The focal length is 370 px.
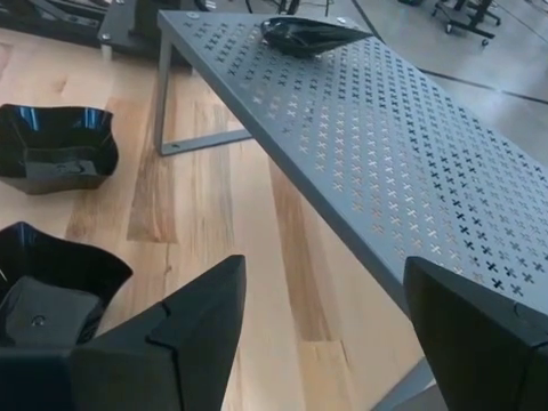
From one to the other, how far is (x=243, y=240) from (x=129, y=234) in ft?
0.31

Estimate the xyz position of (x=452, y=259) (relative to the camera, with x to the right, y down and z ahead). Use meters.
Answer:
(0.094, 0.028, 0.190)

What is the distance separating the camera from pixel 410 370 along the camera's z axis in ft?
0.96

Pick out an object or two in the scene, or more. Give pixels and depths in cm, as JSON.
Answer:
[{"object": "squarish wavy-rimmed plate", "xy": [27, 284], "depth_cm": 25.8}]

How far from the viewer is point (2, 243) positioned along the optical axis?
0.806 feet

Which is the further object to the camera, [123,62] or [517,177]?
[123,62]

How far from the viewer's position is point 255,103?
0.24 meters

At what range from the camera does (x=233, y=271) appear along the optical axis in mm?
94

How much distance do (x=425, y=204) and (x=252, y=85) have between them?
136 millimetres

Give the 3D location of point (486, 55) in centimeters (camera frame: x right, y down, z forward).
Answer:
(236.3, -166.4, 399.9)

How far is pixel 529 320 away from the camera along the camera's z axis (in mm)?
65

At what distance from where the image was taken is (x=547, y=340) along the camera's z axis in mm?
58

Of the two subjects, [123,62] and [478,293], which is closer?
[478,293]

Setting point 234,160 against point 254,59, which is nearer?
point 254,59

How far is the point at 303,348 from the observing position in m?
0.28

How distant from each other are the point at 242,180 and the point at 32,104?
22.4cm

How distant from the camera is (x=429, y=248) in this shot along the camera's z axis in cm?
19.1

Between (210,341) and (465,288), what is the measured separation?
0.06 m
